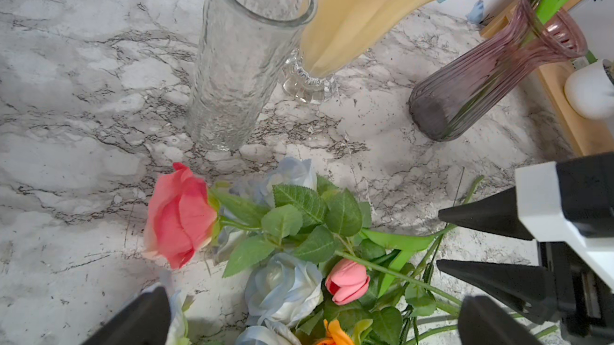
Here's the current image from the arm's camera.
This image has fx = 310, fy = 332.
As the camera sees it, on which side, left or right, is the purple vase free to be touched without a sideways swipe also catching the pink rose seen at [179, 210]? Answer: Right
Sorting the image centre and the pink rose seen at [179, 210] by x ascending, which comes first, the object or the centre? Answer: The object
Which direction, right or left, do you sweep the purple vase to get it closer to the gripper, as the camera sees it? Answer: Left
Would the pink rose seen at [179, 210] need a longer hook than the purple vase to pull it in to the camera? Answer: No
